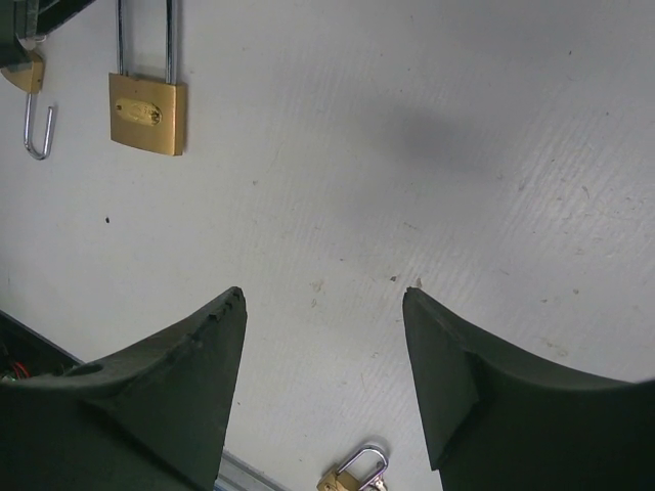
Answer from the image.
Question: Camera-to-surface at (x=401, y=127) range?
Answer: 8.7 inches.

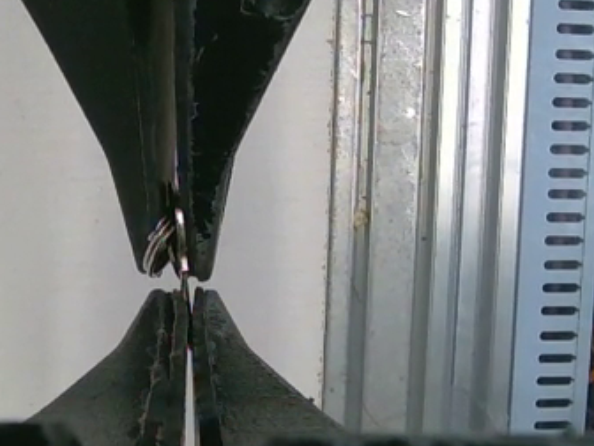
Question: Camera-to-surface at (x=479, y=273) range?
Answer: 13.4 inches.

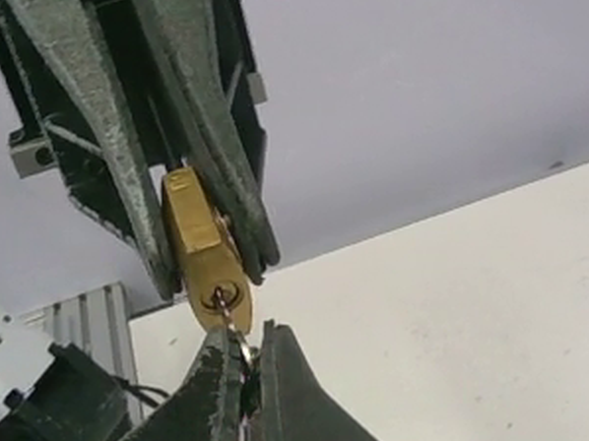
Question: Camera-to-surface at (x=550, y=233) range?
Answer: 30.1 inches.

